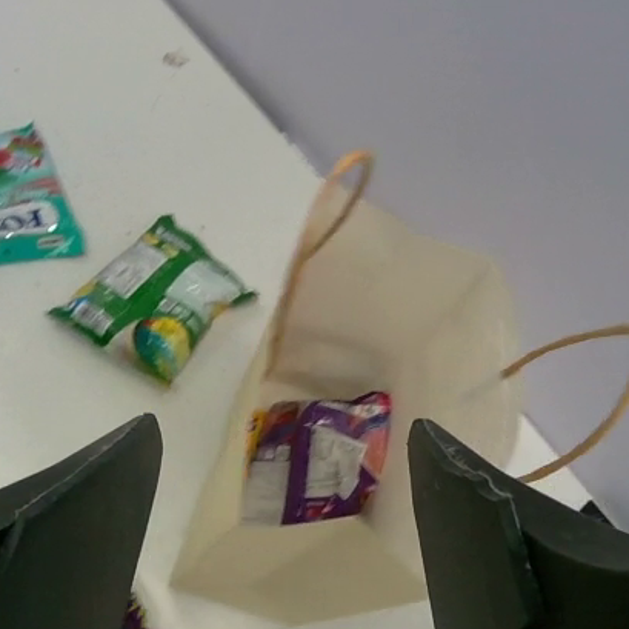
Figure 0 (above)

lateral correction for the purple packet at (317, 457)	Right 1.1 centimeters.
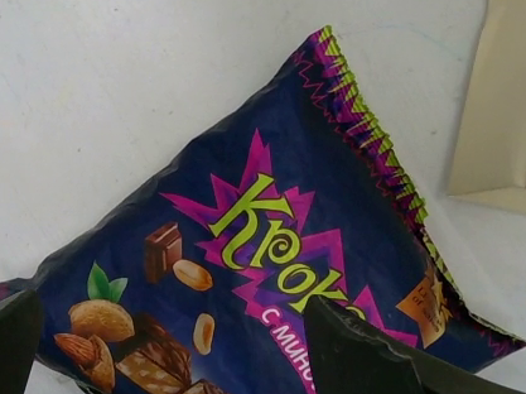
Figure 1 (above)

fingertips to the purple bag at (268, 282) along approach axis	4.7 centimeters.
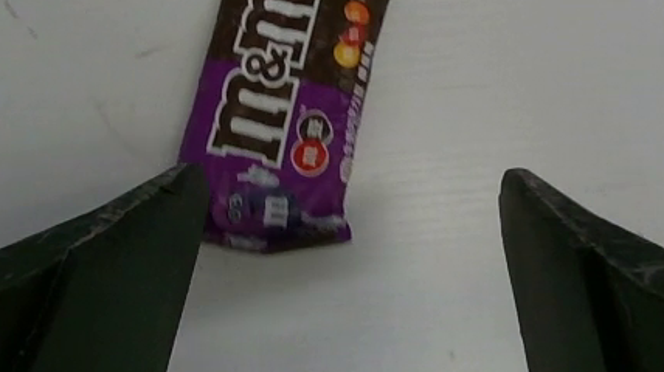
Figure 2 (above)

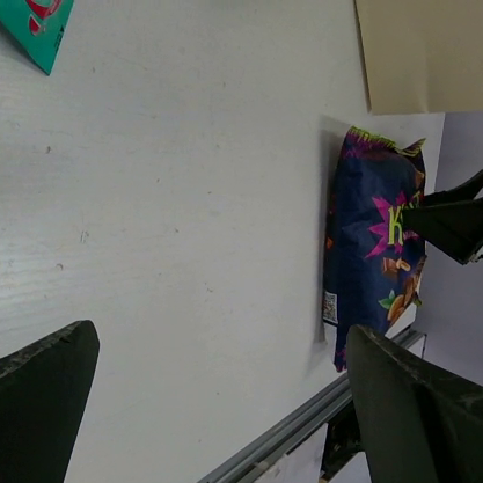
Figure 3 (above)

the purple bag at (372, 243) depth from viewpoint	43.0 centimeters.
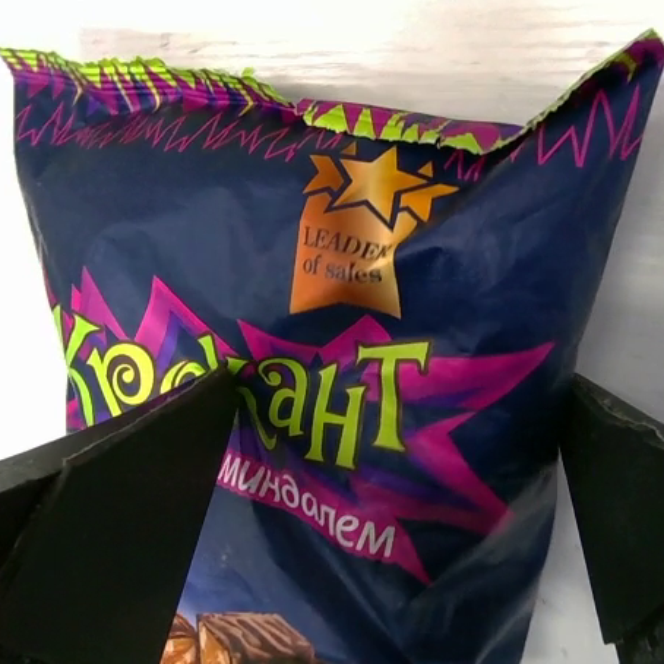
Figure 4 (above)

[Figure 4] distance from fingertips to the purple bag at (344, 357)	3.3 centimeters.
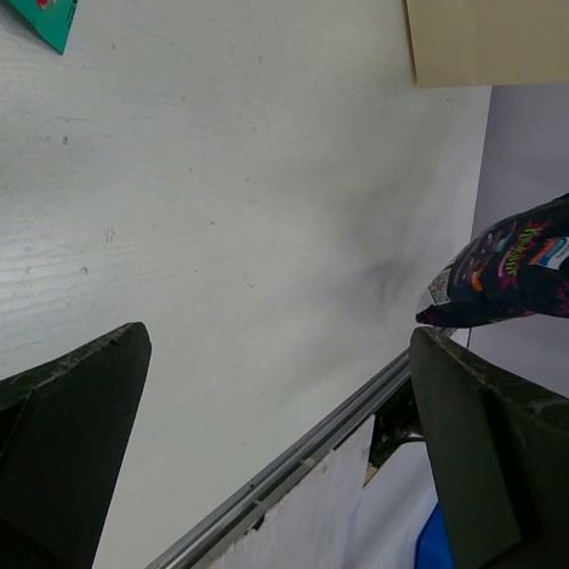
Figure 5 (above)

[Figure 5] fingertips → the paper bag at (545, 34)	37.6 centimeters.
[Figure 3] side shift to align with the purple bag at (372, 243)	Right 13.3 centimeters.
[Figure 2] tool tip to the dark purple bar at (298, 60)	6.2 centimeters.
